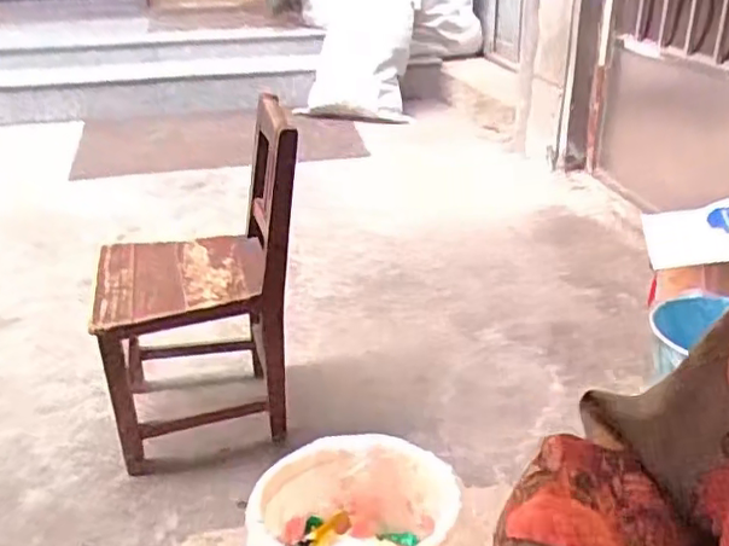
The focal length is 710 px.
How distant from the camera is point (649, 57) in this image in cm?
175.1

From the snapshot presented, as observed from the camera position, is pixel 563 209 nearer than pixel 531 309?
No

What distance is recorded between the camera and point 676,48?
1690 millimetres

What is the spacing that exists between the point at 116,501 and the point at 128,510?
0.043 m

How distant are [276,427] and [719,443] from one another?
1.021 metres

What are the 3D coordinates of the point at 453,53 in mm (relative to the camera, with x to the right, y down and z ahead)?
(340, -839, 2716)

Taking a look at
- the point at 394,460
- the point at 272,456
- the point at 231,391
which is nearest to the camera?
the point at 394,460

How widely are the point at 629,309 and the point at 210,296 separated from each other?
3.137 ft

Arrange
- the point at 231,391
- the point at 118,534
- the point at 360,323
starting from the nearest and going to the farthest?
the point at 118,534 → the point at 231,391 → the point at 360,323

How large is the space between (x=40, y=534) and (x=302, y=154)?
1.547 m

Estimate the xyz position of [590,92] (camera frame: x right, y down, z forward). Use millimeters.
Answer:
(632, -504, 1981)

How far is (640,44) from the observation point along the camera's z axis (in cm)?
174.0

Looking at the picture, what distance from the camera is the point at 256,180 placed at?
1266mm

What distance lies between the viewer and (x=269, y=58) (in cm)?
280.6

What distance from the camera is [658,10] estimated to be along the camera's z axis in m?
1.771

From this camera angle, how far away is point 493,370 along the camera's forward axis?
54.08 inches

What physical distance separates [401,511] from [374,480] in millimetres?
50

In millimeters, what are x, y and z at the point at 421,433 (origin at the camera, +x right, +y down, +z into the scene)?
(102, 283, 1257)

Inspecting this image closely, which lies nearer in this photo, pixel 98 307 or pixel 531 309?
pixel 98 307

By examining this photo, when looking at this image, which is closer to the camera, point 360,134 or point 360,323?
point 360,323

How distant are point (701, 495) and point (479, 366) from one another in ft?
3.659

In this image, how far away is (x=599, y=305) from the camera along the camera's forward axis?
5.263 ft

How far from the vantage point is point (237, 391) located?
4.521 ft
